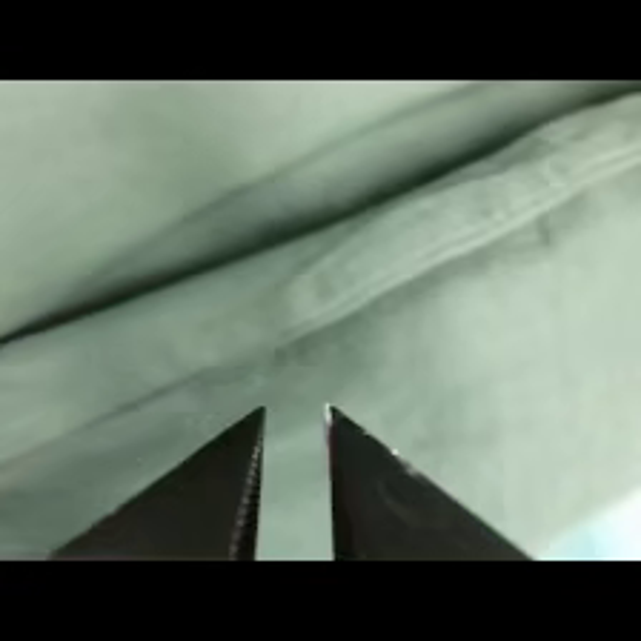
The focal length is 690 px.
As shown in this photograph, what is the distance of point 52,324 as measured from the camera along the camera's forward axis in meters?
0.183

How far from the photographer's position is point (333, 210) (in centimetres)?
20.5

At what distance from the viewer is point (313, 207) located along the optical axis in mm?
202

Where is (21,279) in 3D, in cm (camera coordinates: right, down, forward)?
(-7.1, -1.3, 17.7)

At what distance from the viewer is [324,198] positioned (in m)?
0.202

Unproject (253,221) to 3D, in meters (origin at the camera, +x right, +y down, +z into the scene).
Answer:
(-0.013, -0.031, 0.197)

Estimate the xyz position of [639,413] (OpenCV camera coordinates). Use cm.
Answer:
(12.4, 3.0, 25.0)

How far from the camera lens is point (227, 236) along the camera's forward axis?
0.641 feet

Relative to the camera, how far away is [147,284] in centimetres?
19.0

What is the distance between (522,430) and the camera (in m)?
0.234

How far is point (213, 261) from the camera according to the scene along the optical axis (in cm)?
19.6

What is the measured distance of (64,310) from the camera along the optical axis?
0.601 ft
